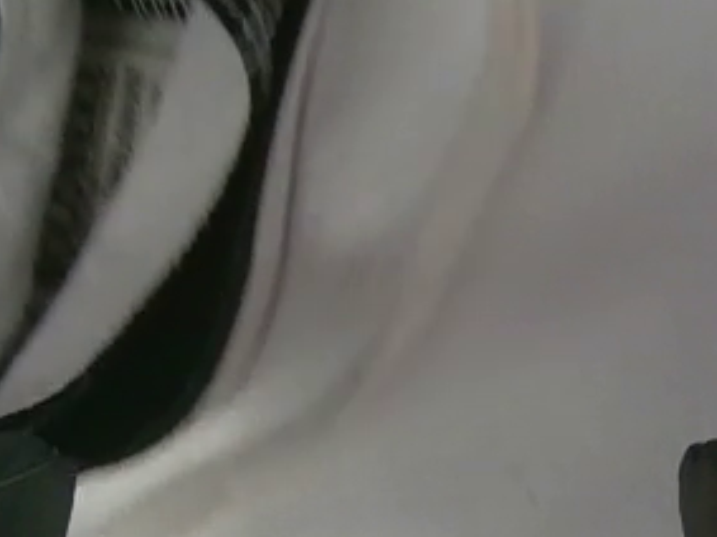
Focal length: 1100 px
Operator: Estimate the distance from the camera to the spot at [312, 130]. Tell me briefly.
Robot: About 0.207 meters from the camera.
Operator: How far apart, point to point, are the spot at [312, 130] and the small black canvas sneaker near [171, 274]? Tell me briefly.
Robot: About 0.042 meters.
Operator: Depth reading at the small black canvas sneaker near [171, 274]? Answer in a sentence.
Robot: The small black canvas sneaker near [171, 274] sits about 0.185 meters away.
Operator: Depth of the spot at [654, 315] from the viewer? Tell me briefly.
Robot: Looks like 0.203 meters.
